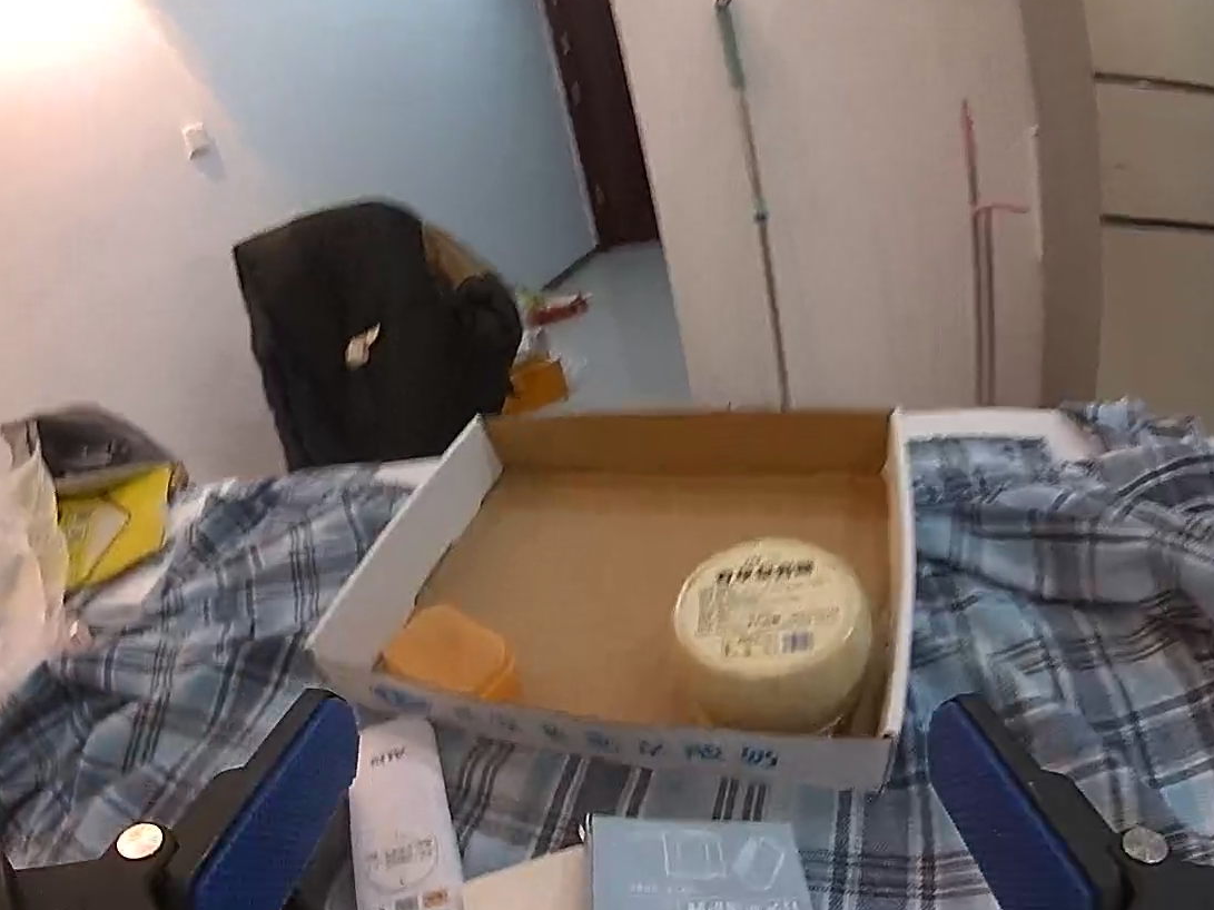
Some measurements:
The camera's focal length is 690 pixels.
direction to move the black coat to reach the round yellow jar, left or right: right
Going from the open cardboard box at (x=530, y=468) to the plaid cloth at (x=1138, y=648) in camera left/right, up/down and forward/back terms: 11 inches to the right, 3 inches down and 7 inches back.
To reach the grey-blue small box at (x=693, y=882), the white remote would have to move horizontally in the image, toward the right.
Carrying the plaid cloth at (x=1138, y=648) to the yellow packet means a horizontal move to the left in the frame.
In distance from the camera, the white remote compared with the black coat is closer.
